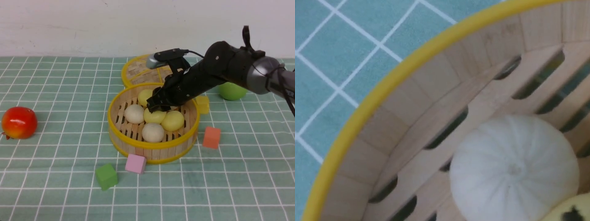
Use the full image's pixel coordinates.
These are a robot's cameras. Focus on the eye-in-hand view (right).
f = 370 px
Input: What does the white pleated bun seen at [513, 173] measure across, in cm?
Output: 5.2
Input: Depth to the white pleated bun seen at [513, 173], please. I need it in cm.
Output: 14.1
